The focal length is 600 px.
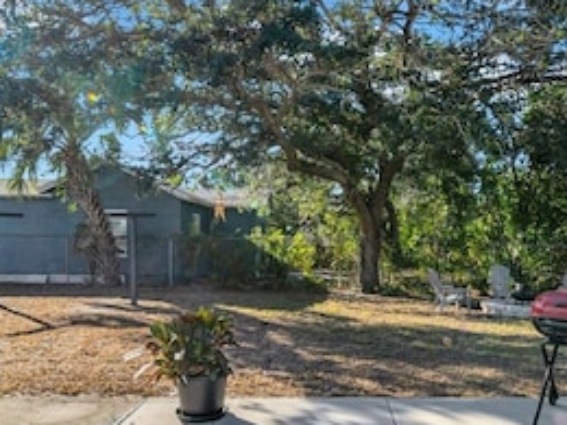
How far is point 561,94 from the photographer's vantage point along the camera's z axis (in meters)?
12.8

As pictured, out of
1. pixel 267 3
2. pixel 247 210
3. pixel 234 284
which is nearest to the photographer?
pixel 267 3

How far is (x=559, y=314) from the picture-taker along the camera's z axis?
3.93m

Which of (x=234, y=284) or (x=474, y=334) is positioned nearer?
(x=474, y=334)

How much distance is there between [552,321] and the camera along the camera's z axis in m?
3.95

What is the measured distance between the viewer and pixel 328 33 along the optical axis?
12097 mm

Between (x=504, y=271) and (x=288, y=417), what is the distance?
7581mm

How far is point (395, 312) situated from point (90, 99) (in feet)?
22.1

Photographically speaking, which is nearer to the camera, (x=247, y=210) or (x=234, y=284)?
(x=234, y=284)

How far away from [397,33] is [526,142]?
346 cm

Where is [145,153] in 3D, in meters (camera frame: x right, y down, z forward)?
(-3.01, -1.26, 13.83)

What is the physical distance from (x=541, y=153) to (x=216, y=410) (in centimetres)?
1014

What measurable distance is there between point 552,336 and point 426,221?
34.2 feet

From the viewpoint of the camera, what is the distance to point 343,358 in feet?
22.2

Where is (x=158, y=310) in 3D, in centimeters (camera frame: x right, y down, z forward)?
(-217, 178, 1076)

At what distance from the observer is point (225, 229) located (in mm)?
20363

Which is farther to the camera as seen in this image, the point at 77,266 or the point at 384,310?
the point at 77,266

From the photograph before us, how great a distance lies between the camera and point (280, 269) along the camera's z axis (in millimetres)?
15193

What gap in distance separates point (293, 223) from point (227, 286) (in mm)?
3277

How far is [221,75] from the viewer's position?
32.2ft

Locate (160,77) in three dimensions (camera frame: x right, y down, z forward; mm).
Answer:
(-1984, -2198, 10378)

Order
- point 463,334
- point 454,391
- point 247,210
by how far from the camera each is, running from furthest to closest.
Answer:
point 247,210 > point 463,334 > point 454,391

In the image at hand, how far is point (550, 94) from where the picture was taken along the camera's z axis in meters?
12.8
